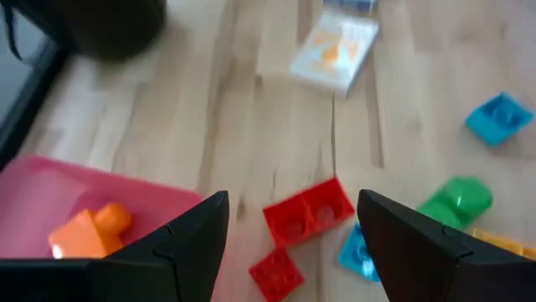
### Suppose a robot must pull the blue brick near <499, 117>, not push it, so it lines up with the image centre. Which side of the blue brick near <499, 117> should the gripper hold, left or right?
left

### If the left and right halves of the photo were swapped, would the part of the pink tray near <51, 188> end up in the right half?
yes

